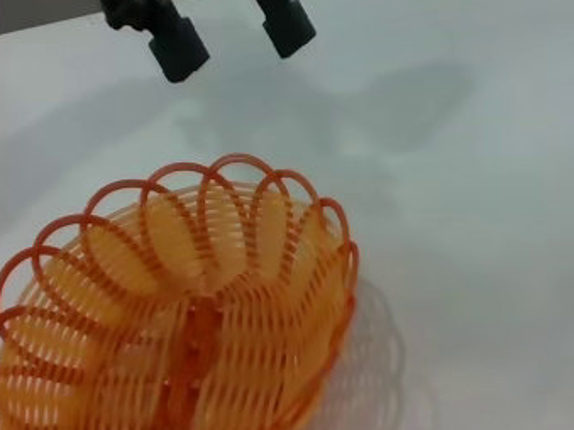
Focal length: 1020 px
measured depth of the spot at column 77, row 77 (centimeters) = 67
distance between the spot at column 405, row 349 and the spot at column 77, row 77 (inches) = 13
